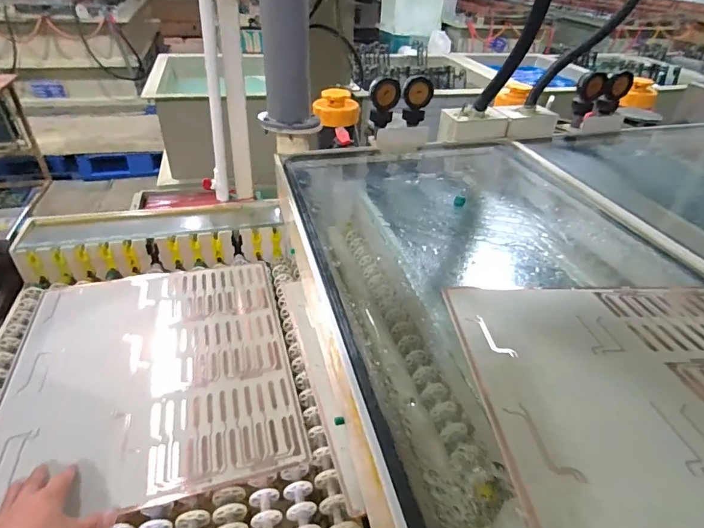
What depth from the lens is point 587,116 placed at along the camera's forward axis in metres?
1.24

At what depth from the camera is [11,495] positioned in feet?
1.68

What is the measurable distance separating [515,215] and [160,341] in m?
0.71

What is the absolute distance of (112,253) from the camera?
911 mm

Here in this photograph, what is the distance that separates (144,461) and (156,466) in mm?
20

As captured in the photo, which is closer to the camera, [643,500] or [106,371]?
[643,500]

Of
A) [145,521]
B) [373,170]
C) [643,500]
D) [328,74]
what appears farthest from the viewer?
[328,74]

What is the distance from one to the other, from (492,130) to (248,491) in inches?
40.72

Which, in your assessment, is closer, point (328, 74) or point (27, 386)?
point (27, 386)

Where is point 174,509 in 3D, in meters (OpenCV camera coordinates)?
(-0.231, 0.320, 0.546)

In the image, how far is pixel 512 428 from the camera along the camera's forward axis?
392 mm

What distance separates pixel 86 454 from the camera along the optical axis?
0.58 meters

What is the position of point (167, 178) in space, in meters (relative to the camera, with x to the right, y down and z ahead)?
(-0.986, -0.457, 2.265)

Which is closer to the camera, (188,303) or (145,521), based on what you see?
(145,521)

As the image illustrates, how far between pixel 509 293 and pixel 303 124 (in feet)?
2.32

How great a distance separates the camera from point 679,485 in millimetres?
337

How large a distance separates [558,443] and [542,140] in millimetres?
997

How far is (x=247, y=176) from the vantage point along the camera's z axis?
105.3 centimetres

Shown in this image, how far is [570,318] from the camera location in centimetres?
55.5

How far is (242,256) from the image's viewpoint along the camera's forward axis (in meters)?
1.00

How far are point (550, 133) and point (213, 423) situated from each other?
3.646ft

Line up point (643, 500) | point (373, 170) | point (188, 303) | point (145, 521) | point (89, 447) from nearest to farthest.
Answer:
1. point (643, 500)
2. point (145, 521)
3. point (89, 447)
4. point (188, 303)
5. point (373, 170)

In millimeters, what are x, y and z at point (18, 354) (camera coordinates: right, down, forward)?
(-567, 153, 719)
